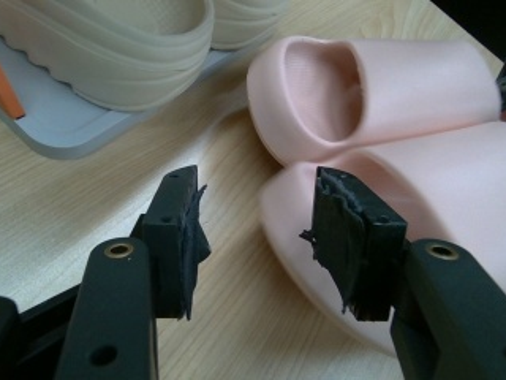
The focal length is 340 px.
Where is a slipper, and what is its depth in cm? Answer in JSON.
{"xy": [345, 94], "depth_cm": 21.5}
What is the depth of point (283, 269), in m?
0.201
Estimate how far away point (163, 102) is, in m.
0.200
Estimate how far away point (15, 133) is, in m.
0.183
